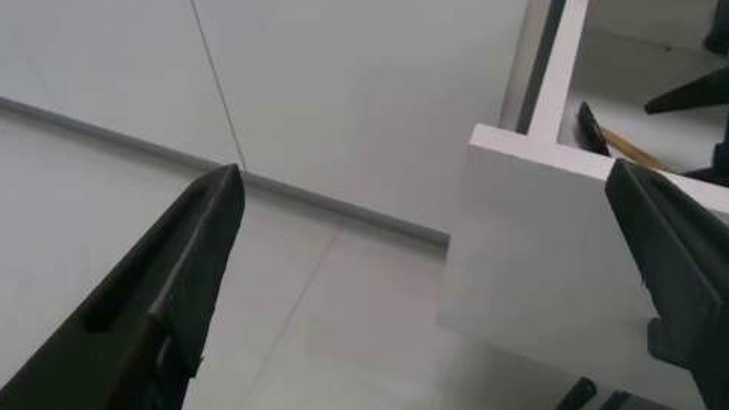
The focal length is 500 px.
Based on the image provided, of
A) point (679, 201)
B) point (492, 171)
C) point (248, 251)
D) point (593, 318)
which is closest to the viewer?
point (679, 201)

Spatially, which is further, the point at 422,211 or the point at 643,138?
the point at 422,211

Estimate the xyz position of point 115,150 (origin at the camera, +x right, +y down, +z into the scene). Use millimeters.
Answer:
(-519, -114, 1052)

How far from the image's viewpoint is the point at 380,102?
24.69 inches

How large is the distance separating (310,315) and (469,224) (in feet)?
1.79

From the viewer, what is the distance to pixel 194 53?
2.265ft

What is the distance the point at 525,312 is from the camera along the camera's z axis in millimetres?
361

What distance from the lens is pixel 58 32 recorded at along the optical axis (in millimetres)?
772

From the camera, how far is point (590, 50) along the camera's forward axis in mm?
603

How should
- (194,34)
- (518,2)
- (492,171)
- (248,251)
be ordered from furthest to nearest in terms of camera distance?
1. (248,251)
2. (194,34)
3. (518,2)
4. (492,171)

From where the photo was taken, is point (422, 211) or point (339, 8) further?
point (422, 211)

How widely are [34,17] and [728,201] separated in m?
0.91

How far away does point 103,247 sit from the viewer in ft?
3.01

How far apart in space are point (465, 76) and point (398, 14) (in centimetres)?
10.0

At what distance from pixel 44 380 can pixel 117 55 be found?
80.1 cm

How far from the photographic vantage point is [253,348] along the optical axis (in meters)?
0.76

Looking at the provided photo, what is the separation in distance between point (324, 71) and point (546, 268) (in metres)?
0.41

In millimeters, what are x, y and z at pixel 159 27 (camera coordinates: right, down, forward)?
(-278, -240, 678)

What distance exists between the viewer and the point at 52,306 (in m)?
0.85

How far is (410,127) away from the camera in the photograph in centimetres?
64.1

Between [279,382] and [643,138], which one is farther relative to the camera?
[279,382]

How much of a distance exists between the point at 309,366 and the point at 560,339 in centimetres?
45.7

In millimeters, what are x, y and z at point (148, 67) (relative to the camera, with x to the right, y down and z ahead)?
(-323, -207, 752)
